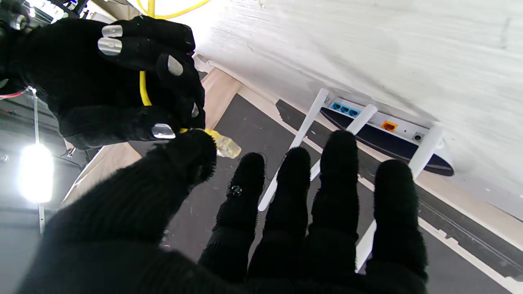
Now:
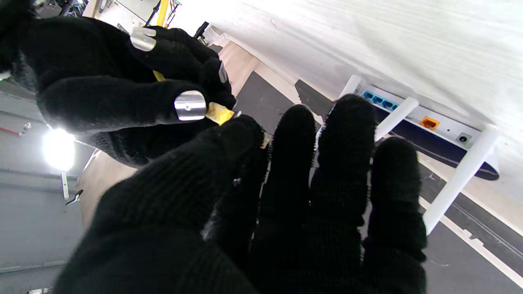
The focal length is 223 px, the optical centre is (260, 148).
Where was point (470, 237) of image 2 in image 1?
[446, 236]
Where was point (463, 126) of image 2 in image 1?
[417, 126]
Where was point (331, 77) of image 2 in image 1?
[304, 92]
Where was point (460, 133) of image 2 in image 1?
[415, 132]
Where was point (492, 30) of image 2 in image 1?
[414, 39]
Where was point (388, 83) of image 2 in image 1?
[351, 93]
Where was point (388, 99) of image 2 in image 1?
[353, 108]
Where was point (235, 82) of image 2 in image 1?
[220, 104]
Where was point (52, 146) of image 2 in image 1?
[31, 178]
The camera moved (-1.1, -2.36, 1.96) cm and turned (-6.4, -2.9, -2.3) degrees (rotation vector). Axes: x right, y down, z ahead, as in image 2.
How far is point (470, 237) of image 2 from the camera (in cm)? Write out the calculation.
In image 1: (446, 236)
Lens distortion: small
Corrected for the turn = (446, 236) rotated by (6.4, 2.9, 2.3) degrees = (455, 219)
Shift in y = 219 − 237 = -18 px
Pixels from centre = 219 − 148 = 71 px
Depth = (focal length × move down − pixels from centre × move ahead) ÷ shift = (223 × (-2.36) − 71 × 1.96) ÷ (-18) = (-526.28 − 139.16) ÷ (-18) = -665.44 ÷ (-18) = 37.0 cm
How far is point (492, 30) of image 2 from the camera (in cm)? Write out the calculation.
In image 1: (414, 39)
Lens distortion: too large to triangulate
Depth by eye ≈ 12.4 cm
